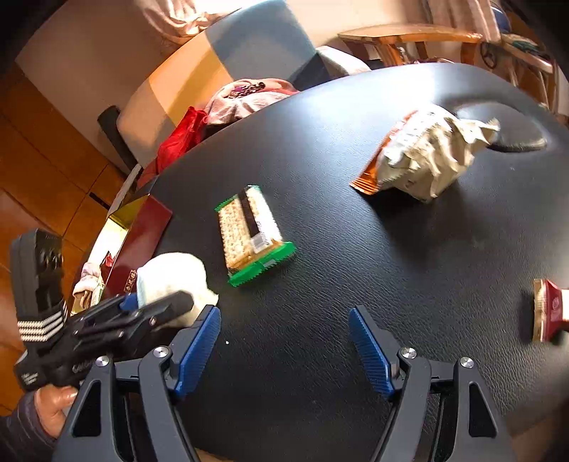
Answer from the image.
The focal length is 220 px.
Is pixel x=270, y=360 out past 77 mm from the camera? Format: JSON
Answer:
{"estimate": true}
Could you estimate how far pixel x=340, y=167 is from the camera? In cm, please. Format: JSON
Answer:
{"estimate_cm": 20.2}
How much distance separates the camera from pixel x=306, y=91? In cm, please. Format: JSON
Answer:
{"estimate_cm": 35.3}
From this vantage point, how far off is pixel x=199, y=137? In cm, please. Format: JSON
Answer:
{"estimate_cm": 60.2}
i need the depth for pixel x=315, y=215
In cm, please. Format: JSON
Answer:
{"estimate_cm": 18.6}
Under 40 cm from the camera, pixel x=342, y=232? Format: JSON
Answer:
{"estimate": true}
